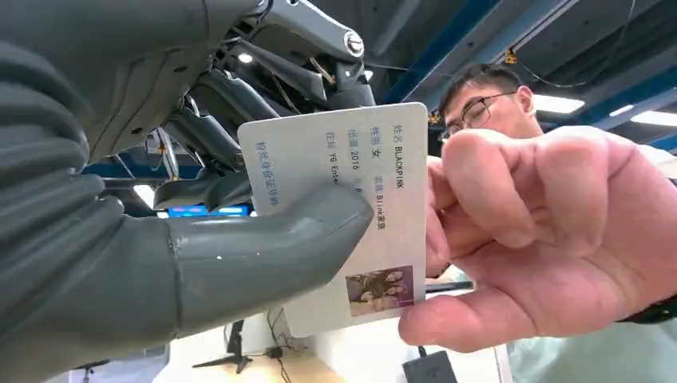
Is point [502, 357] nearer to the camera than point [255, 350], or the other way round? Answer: point [502, 357]
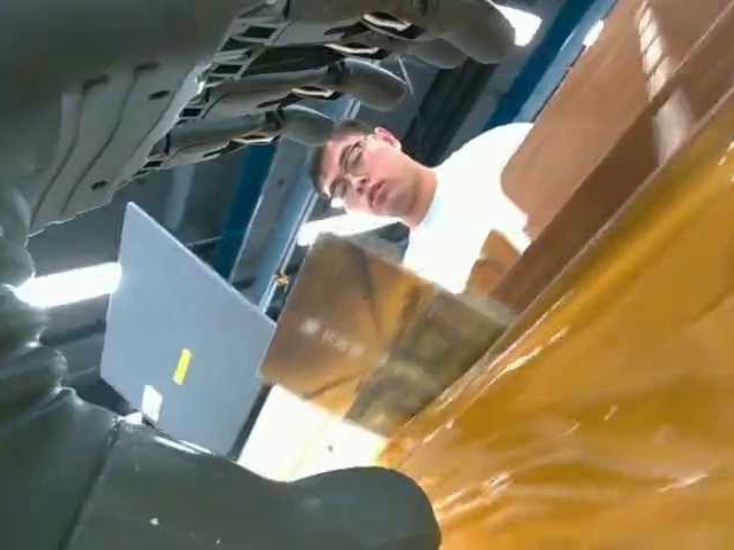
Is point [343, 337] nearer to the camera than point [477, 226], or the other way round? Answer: point [343, 337]
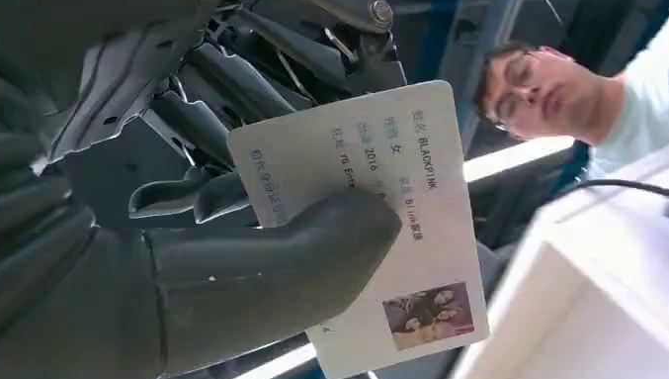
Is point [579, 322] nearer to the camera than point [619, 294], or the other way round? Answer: point [619, 294]
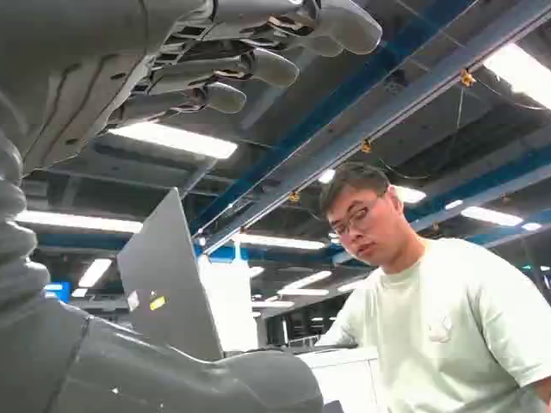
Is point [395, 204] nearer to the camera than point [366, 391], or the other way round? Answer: point [366, 391]
